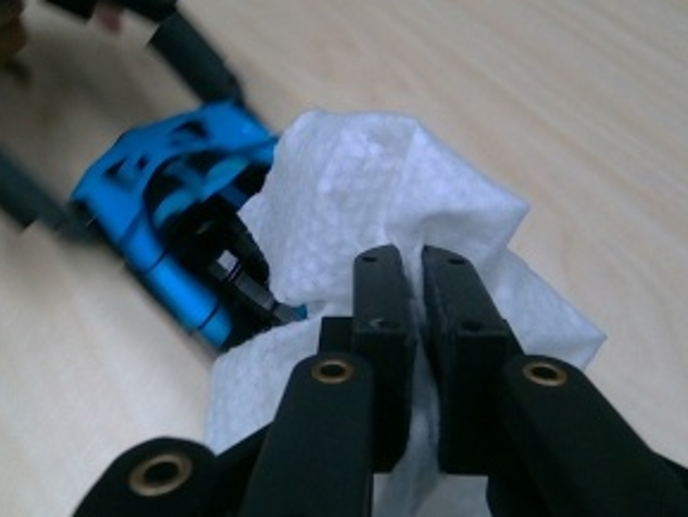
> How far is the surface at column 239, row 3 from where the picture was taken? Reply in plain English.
Around 258 millimeters.
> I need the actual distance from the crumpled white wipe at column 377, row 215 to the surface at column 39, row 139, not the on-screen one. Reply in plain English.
Around 179 millimeters.
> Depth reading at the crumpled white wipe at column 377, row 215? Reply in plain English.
92 millimeters.
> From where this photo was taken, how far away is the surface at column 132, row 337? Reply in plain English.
162 millimeters from the camera.
